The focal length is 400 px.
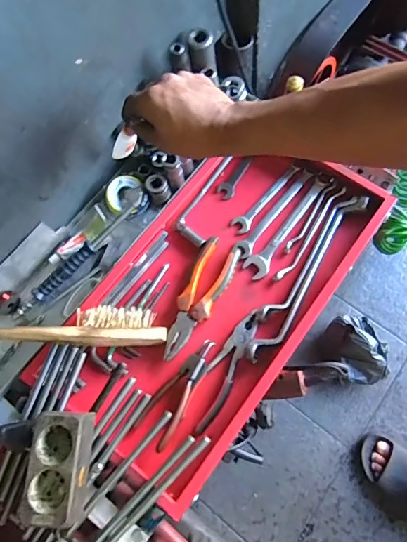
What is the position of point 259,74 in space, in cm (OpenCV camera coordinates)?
(9.8, -34.7, 69.0)

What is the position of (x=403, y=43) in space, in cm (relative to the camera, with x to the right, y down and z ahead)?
(33.7, -38.3, 64.7)

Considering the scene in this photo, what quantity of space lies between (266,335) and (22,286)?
13.36 inches

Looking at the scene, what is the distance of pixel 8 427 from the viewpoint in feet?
1.541

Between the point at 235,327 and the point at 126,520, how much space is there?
0.254 metres

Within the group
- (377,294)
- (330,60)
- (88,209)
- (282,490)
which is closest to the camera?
(88,209)

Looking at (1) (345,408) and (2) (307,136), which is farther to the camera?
(1) (345,408)

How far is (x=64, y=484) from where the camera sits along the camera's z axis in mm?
448

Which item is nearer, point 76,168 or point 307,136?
point 307,136

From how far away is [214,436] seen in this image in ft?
1.656

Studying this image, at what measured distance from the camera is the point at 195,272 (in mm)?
562

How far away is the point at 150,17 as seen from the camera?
468 mm

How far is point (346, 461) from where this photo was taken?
0.957m

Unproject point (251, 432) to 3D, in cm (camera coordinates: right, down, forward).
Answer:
(8.3, 27.7, 70.8)

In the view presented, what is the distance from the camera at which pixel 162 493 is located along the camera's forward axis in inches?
18.56

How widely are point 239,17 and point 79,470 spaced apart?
63.5cm

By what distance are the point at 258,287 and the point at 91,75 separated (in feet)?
1.106

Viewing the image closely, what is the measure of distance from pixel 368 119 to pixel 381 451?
0.863 metres

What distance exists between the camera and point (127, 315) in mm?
545

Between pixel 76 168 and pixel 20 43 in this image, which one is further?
pixel 76 168

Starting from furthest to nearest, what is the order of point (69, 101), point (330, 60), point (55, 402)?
point (330, 60) → point (55, 402) → point (69, 101)

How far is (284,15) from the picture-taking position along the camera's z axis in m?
0.610

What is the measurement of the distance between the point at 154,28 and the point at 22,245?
12.65 inches
